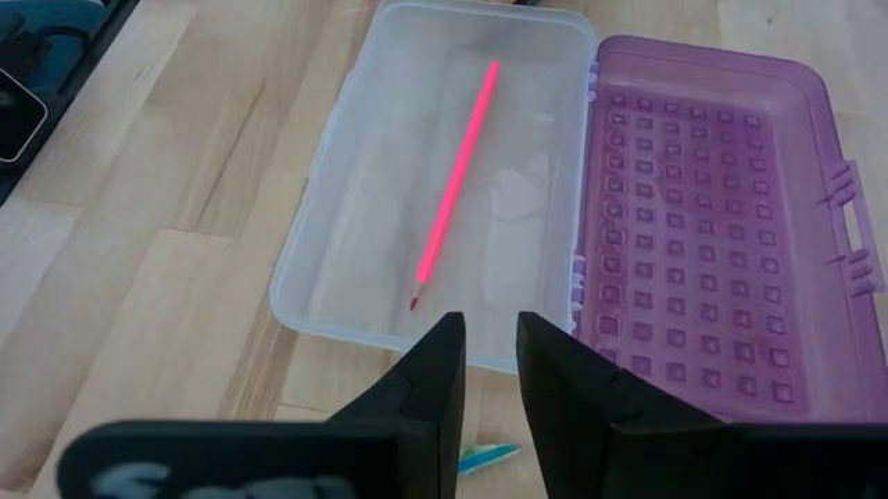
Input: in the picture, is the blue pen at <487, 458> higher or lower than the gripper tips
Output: lower
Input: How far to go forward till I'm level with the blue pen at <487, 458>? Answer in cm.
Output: approx. 6.0 cm
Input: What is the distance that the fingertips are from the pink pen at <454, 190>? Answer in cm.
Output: approx. 15.7 cm
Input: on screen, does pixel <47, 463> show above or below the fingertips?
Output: below
